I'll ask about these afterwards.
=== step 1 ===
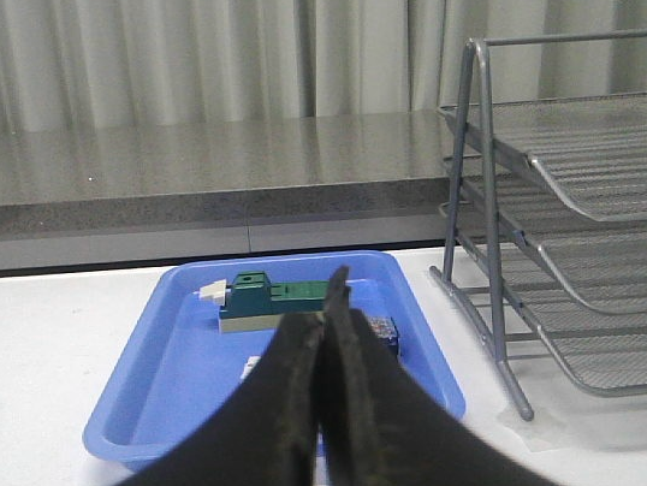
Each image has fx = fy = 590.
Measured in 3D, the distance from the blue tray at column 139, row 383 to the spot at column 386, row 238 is 15.4 inches.
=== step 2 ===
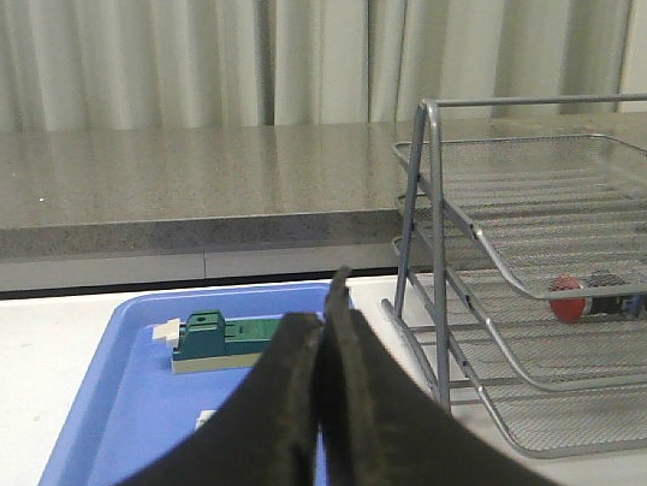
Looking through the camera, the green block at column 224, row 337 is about 23.0 inches away.
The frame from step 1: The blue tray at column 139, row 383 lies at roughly 19.1 inches from the camera.
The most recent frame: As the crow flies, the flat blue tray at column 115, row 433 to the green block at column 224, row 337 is 5.0 inches.
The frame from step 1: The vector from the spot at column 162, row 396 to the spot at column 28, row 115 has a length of 39.4 inches.
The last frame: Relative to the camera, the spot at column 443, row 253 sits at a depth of 18.9 inches.
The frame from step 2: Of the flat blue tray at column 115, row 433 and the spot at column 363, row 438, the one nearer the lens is the spot at column 363, row 438.
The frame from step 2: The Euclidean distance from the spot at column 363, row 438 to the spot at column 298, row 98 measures 50.5 inches.
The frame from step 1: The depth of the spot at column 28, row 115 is 49.5 inches.
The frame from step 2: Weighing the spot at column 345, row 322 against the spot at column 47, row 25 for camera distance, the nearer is the spot at column 345, row 322.
